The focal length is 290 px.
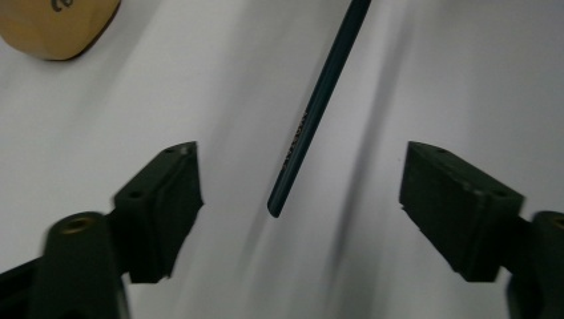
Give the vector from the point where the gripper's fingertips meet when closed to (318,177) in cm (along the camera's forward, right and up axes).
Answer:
(3.4, 0.8, -0.7)

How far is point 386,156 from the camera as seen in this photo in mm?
144

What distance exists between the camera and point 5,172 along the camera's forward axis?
0.175 m

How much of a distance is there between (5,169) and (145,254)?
17.2cm

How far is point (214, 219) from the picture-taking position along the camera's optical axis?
0.476ft

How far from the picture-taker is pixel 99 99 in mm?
186

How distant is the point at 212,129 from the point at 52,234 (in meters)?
0.107

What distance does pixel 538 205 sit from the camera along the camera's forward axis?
12.6 centimetres

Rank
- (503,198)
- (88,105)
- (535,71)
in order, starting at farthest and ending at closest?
(88,105)
(535,71)
(503,198)

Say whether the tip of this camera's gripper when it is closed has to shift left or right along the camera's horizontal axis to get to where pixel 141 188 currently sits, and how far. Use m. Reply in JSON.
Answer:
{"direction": "left", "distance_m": 0.045}

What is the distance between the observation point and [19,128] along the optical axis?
187 millimetres

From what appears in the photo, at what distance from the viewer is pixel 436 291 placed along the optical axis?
120mm

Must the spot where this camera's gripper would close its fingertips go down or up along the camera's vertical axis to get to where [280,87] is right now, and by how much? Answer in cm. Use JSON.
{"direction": "up", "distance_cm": 4.4}

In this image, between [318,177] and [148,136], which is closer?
[318,177]

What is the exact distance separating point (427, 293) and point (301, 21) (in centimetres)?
16.5

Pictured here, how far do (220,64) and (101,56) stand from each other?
89 mm

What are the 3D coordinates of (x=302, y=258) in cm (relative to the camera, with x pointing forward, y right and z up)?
(13.2, 0.9, -4.5)

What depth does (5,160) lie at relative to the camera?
0.179 metres

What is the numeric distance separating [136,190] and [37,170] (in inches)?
5.88

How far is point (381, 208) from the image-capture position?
0.445ft

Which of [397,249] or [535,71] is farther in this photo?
[535,71]

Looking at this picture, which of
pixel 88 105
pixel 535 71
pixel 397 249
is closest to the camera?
pixel 397 249

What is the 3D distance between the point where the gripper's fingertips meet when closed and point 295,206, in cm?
3.7

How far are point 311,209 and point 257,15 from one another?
13.5 centimetres

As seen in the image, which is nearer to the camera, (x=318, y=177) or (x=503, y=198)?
(x=503, y=198)

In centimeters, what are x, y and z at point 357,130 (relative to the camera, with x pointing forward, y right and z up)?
(15.2, 3.9, 1.5)

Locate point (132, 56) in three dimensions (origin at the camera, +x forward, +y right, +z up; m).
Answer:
(0.195, -0.102, 0.070)
